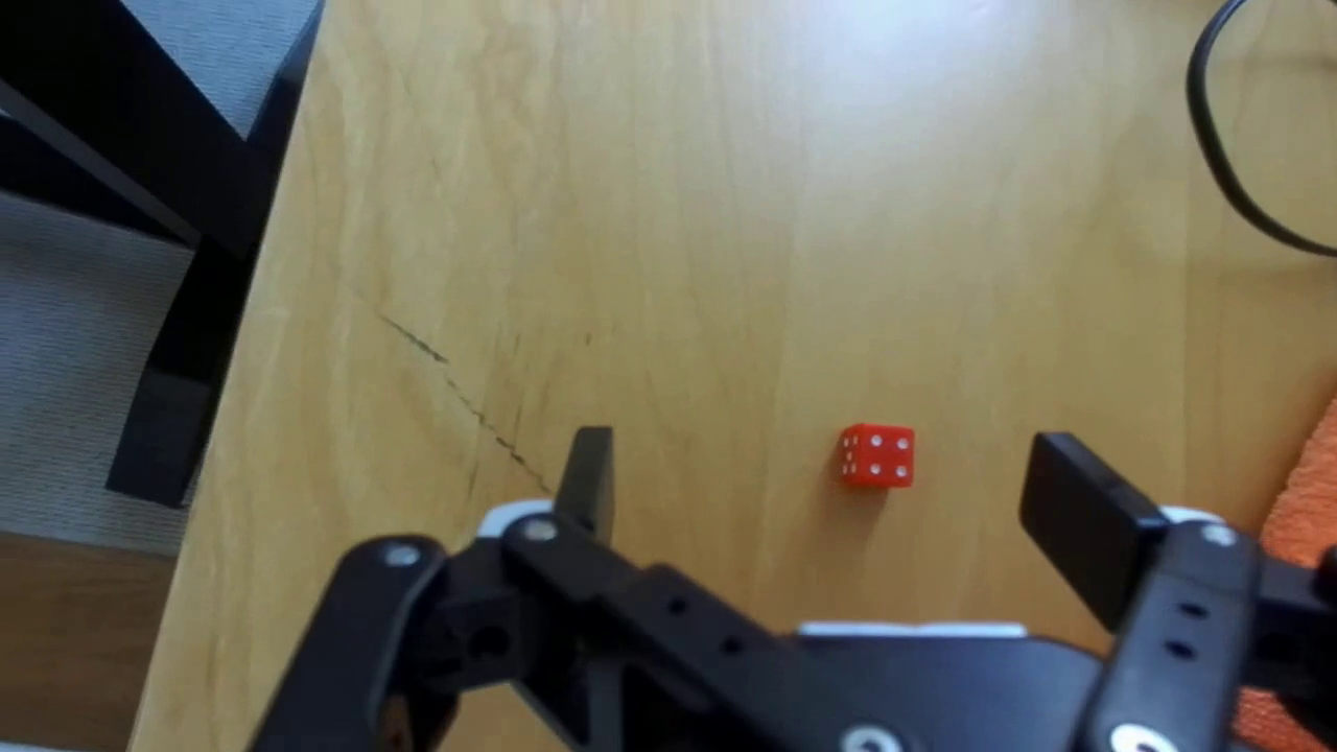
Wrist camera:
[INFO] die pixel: x=877, y=454
